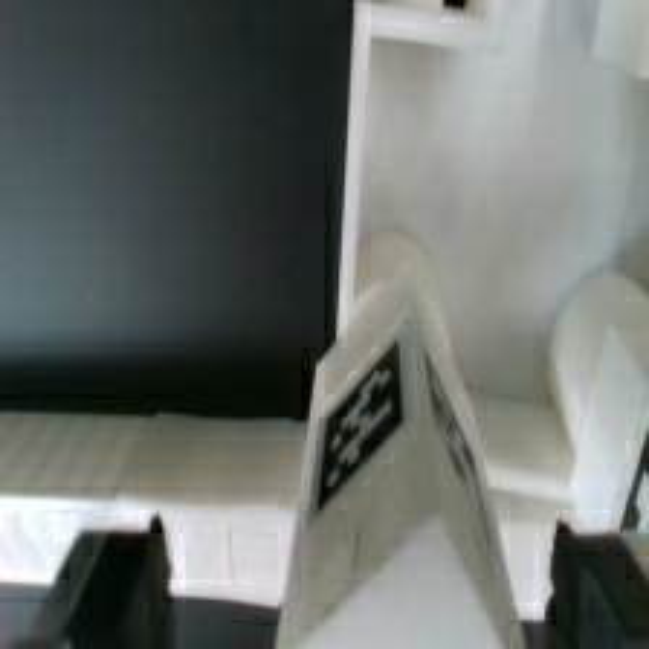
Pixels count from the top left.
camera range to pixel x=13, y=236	16.0 cm
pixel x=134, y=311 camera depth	16.2 cm
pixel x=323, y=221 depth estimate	15.0 cm
